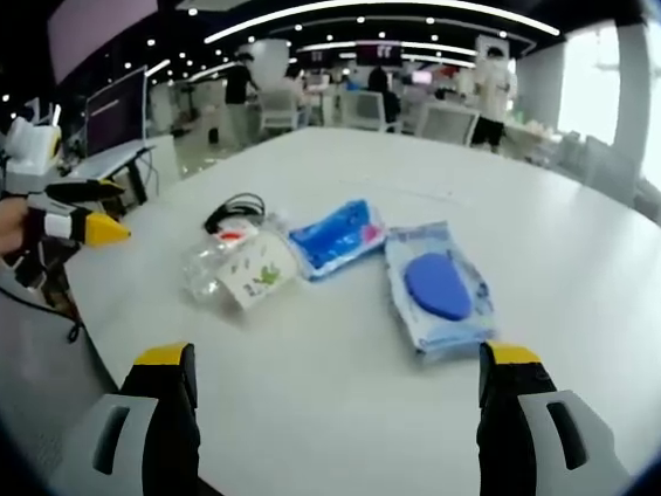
Q: Tell me the distance from the viewpoint to the spot at pixel <191, 271>.
A: Around 31.1 cm.
Q: How far back from the lens is the wipes pack at pixel <438, 287>?
A: Around 26.4 cm.
Q: At what distance from the camera does the spot at pixel <153, 243> appear?
A: Around 37.5 cm.
Q: Between the spot at pixel <517, 118> and the spot at pixel <420, 286>, which is further from where the shot was taken?
A: The spot at pixel <517, 118>.
Q: Checking: how far is the spot at pixel <388, 32> from my camera right now?
A: Around 387.8 cm.
Q: depth from camera for the spot at pixel <335, 332>
A: Around 24.0 cm.
